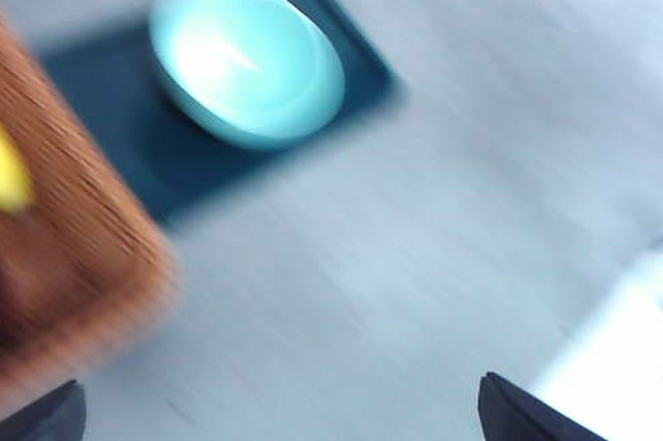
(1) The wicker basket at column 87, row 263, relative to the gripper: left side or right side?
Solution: Easy: left.
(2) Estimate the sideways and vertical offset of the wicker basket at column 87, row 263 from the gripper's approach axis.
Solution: Move the gripper 4.7 inches left and 2.6 inches down.
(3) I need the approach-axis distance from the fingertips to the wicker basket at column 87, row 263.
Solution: Around 9.3 inches forward.
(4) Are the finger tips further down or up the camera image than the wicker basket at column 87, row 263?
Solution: The finger tips are further down in the camera image.
